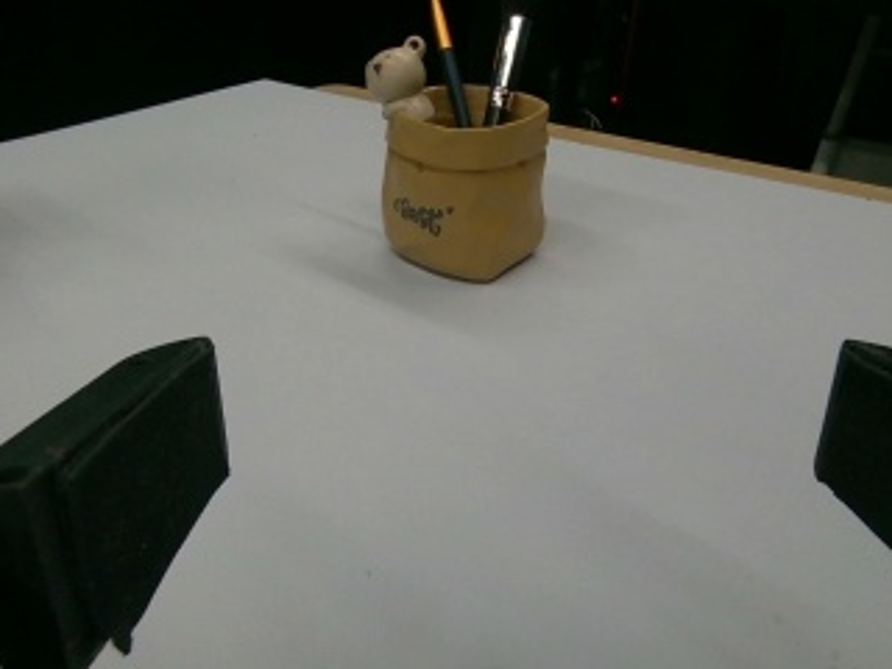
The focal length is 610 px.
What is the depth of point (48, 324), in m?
0.279
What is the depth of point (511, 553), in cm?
17.4
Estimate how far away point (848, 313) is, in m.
0.272
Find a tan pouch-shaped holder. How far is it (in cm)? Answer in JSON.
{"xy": [464, 174], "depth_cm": 26.9}
